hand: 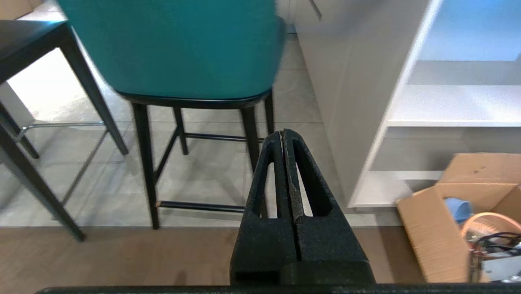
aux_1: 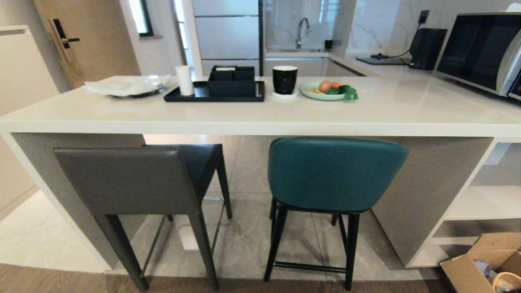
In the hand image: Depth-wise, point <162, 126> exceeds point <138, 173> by 0.23 m.
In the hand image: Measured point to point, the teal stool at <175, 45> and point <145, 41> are 0.05 m apart.
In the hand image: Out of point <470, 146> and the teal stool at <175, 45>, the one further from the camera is point <470, 146>.
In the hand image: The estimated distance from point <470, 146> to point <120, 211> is 1.41 m.
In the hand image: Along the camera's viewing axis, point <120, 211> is 0.98 m out.
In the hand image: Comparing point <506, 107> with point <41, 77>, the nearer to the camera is point <506, 107>.
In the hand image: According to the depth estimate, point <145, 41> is 0.43 m from the camera.
